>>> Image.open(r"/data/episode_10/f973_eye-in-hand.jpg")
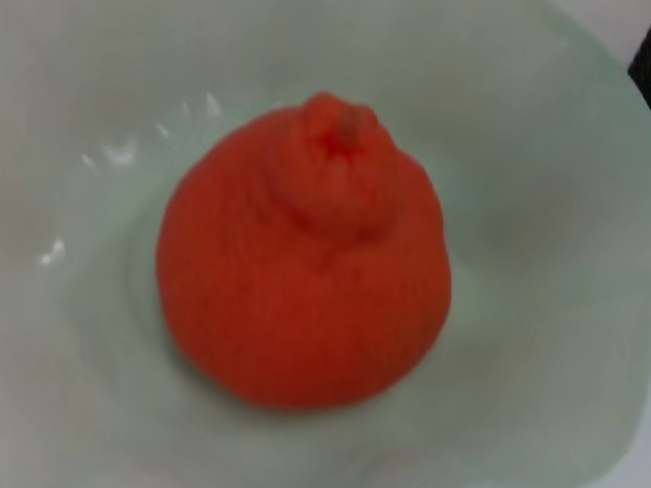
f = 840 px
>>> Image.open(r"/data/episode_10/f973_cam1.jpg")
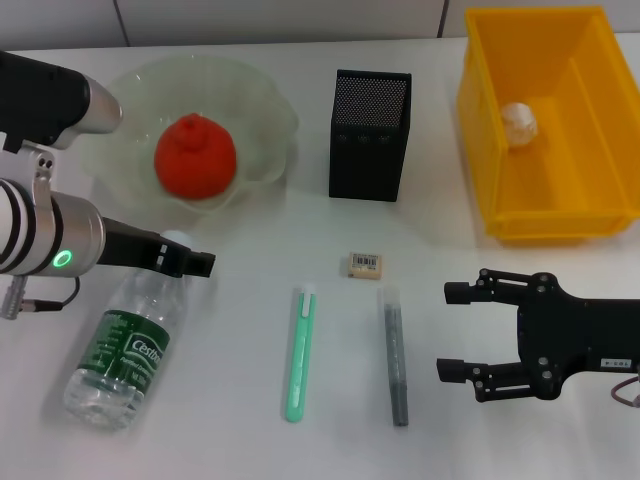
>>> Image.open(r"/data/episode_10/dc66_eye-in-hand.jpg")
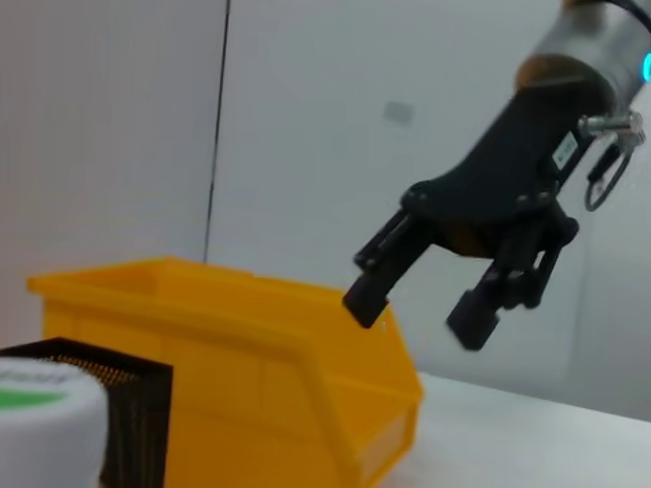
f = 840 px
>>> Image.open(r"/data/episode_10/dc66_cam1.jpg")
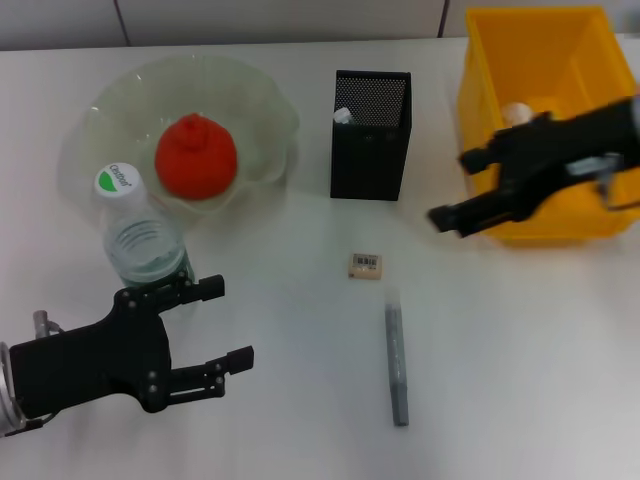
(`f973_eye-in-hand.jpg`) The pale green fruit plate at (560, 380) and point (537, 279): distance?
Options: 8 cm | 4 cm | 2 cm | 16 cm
4 cm
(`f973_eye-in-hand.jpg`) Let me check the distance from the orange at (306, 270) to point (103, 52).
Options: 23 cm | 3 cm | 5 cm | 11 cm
11 cm
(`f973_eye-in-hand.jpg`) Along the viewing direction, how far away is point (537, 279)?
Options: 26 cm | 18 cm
26 cm
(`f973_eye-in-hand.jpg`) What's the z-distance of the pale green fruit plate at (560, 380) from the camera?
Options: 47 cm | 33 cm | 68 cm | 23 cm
23 cm
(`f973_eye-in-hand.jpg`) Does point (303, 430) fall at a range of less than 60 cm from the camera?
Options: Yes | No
Yes
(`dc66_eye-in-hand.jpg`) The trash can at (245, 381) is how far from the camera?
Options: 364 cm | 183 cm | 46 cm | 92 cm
46 cm
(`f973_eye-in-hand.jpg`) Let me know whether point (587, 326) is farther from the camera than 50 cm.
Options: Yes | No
No
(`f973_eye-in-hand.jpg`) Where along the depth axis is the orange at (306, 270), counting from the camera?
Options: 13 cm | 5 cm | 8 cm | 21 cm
21 cm
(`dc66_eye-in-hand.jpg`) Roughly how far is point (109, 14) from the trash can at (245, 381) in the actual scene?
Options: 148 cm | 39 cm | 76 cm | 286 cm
39 cm
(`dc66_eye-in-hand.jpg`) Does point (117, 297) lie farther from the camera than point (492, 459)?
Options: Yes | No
No
